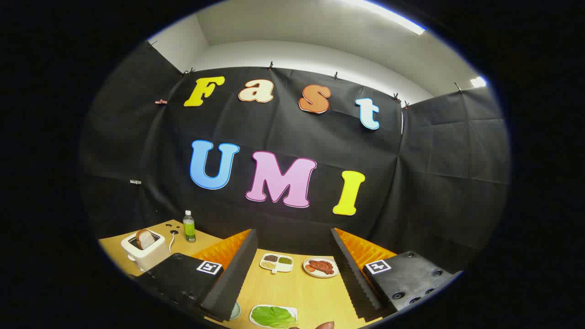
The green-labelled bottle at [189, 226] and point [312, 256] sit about 65.9 centimeters from each other.
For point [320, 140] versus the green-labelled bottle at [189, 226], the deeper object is point [320, 140].
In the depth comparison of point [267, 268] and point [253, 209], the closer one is point [267, 268].
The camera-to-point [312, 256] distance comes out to 67.5 centimeters.
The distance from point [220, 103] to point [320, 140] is 69.2 centimeters.
